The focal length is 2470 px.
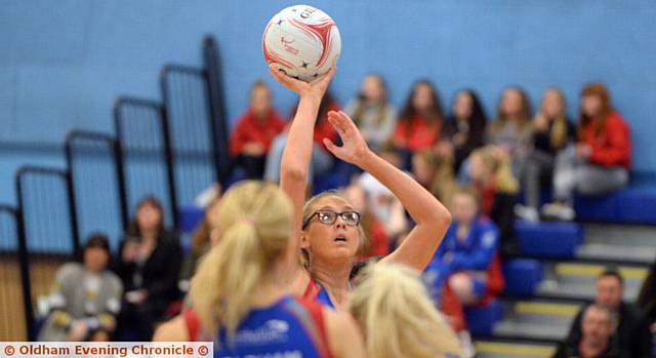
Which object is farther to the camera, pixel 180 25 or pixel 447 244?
pixel 180 25

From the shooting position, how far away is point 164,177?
75.2ft

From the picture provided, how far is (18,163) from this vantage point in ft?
78.0

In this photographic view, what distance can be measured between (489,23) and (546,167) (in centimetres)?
211

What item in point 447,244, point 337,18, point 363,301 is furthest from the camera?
point 337,18

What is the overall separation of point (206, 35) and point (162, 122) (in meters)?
2.48

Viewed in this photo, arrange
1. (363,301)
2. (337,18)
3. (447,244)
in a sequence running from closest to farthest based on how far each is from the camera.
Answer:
(363,301)
(447,244)
(337,18)

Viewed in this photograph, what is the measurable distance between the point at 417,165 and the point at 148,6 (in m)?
5.32

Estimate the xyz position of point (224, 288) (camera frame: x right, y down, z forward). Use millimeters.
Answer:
(-244, 259, 5836)

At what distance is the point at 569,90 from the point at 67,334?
17.4 feet

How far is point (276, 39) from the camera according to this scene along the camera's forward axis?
28.6 ft

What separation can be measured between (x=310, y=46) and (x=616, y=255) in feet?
34.3

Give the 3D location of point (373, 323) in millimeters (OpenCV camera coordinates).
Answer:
(113, 359, 6133)

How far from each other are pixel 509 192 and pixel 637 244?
1317mm

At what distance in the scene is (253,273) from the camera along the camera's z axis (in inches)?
230

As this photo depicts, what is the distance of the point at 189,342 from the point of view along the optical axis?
19.7 ft

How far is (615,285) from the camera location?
15359mm

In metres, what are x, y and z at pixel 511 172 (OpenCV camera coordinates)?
(1.42, -0.05, 19.05)

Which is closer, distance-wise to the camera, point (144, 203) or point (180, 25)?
point (144, 203)

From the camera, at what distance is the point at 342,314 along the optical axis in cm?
603

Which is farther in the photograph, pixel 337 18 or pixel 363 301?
pixel 337 18

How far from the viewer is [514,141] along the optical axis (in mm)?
19547

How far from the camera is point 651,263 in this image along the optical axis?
18203 millimetres
